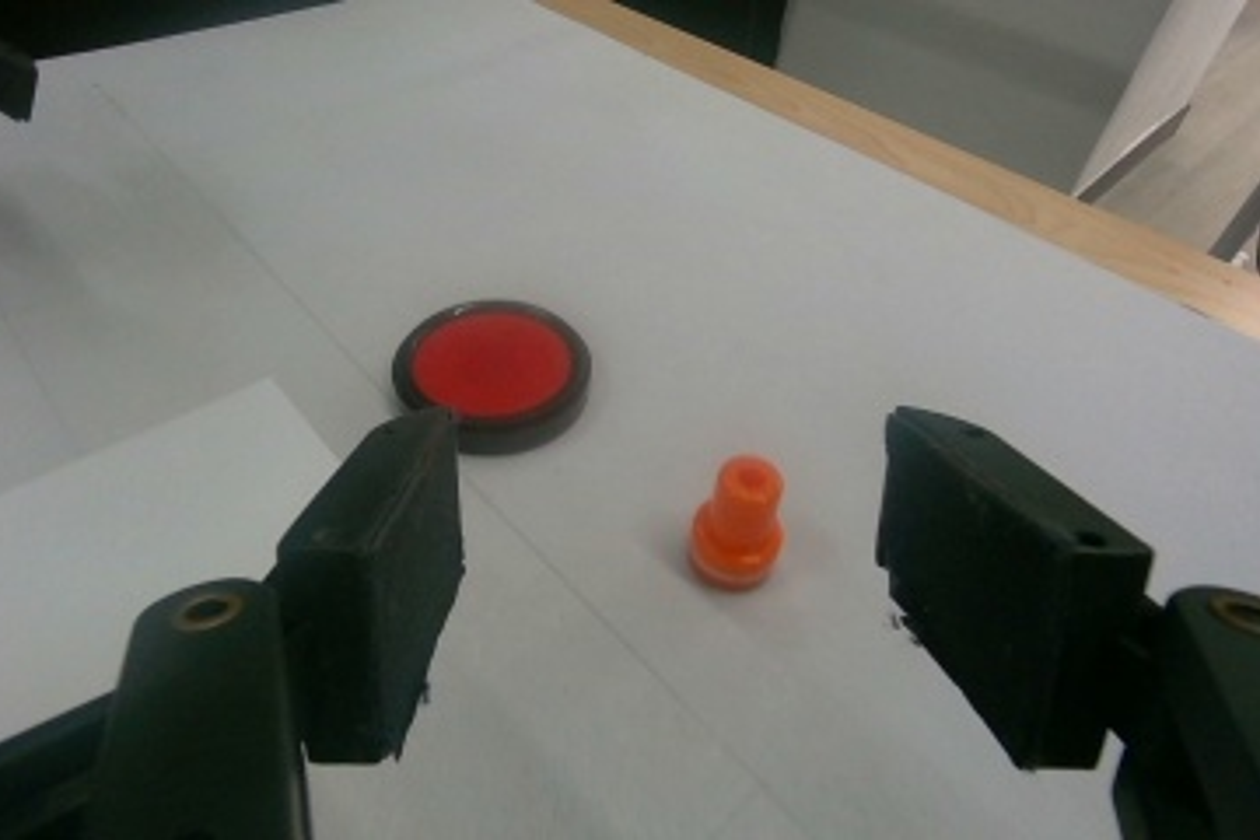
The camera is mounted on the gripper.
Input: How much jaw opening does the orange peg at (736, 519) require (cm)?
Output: 2.5 centimeters
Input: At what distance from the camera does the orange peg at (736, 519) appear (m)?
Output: 0.205 meters
